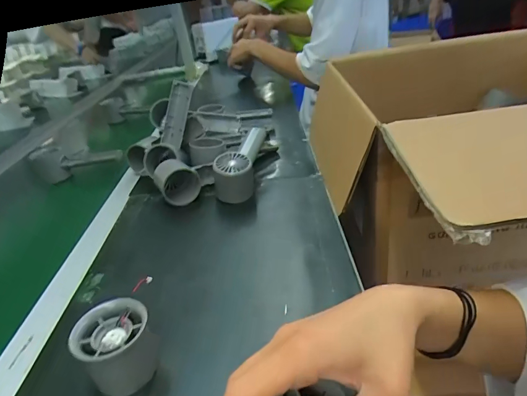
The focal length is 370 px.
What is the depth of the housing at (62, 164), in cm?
69.0
